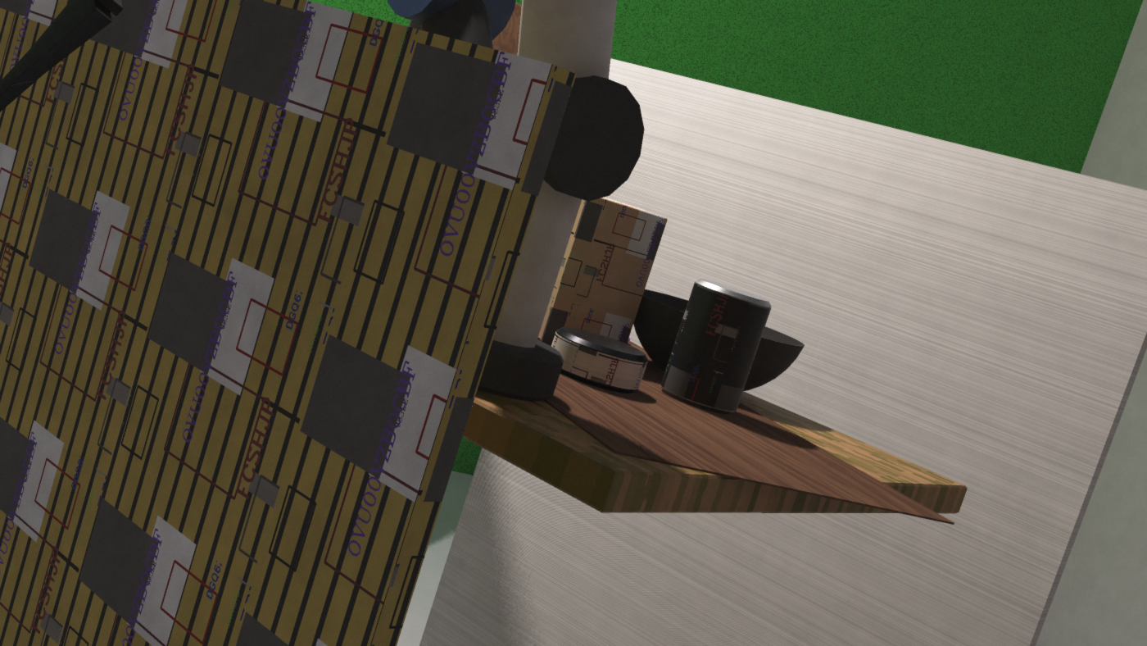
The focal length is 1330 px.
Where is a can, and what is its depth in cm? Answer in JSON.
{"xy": [715, 347], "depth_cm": 119.4}
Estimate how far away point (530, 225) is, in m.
0.962
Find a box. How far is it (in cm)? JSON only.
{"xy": [604, 270], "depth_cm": 131.0}
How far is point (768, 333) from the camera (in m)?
1.450
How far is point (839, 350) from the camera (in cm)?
171.2
